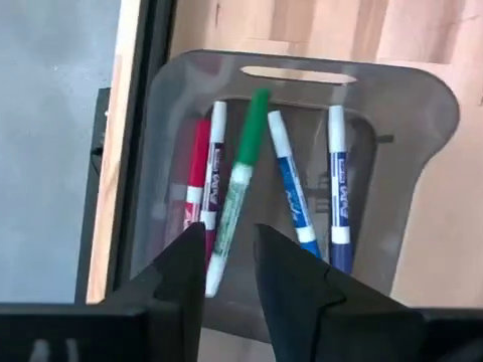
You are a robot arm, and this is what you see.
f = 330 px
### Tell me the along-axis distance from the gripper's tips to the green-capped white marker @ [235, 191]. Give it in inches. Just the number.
4.3

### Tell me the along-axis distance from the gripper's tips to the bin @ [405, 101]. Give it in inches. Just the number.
4.4

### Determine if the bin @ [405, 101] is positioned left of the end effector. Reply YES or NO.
NO.

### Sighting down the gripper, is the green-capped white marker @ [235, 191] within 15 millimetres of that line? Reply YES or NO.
NO.

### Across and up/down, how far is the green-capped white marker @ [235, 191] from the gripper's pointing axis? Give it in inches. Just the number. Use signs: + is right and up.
(0.4, -1.0)

